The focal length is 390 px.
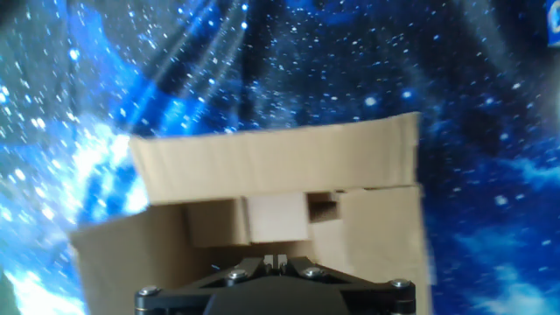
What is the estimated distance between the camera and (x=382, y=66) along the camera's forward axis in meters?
0.41

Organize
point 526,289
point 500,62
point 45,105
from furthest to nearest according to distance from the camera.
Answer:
point 45,105 > point 526,289 > point 500,62

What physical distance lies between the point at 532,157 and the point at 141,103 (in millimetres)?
419

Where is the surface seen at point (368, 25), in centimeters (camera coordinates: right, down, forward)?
(8.8, -13.1, 40.8)

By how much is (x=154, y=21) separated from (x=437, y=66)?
11.96 inches

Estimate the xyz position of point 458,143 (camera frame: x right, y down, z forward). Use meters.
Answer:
(0.182, -0.011, 0.412)

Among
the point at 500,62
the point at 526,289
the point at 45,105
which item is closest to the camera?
the point at 500,62

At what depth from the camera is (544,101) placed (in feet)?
1.30

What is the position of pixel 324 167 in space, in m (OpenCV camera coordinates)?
(0.029, 0.010, 0.279)

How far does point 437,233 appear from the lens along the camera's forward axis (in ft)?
1.40

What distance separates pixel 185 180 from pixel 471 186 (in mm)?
298

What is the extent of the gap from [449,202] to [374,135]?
205 millimetres

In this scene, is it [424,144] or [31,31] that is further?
[31,31]

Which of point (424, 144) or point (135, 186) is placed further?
point (135, 186)

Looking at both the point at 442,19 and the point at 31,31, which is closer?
the point at 442,19

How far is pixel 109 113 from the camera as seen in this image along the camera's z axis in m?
0.45

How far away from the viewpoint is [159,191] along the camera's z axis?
30.2cm

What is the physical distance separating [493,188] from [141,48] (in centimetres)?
40.6

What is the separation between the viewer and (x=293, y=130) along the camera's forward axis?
0.869ft

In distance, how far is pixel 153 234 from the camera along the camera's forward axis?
0.32 meters

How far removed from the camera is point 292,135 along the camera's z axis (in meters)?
0.27

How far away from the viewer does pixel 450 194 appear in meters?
0.42

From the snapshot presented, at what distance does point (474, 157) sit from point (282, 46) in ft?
0.76
